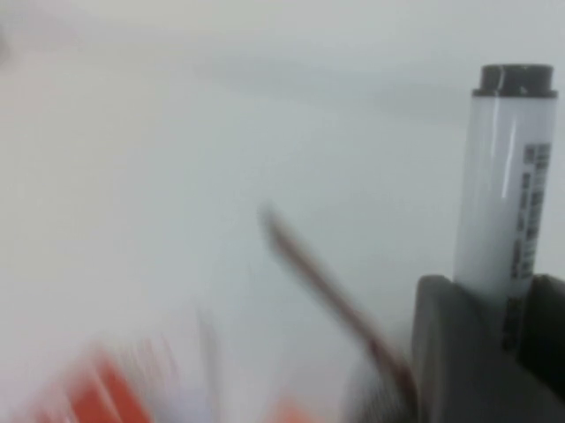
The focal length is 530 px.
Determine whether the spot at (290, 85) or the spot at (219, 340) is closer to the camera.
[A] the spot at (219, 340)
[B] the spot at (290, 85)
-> [A] the spot at (219, 340)
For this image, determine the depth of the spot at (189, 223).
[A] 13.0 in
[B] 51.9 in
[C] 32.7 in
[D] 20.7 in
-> [D] 20.7 in
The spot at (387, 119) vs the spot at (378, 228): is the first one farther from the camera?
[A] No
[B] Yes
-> [B] Yes
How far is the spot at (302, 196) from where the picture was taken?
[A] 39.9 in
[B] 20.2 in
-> [B] 20.2 in
